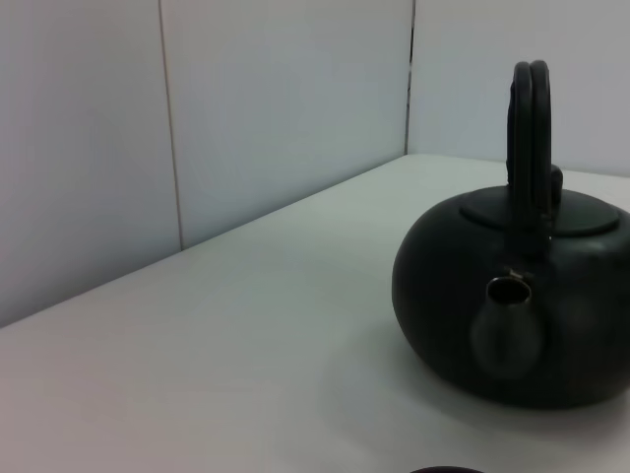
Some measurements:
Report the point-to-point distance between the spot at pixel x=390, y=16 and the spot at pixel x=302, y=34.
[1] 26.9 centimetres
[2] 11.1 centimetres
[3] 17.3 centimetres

3

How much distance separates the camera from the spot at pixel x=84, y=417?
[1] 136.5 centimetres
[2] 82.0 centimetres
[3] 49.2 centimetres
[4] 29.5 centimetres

4

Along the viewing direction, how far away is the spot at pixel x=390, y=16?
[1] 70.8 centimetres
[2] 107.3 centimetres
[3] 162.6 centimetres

1

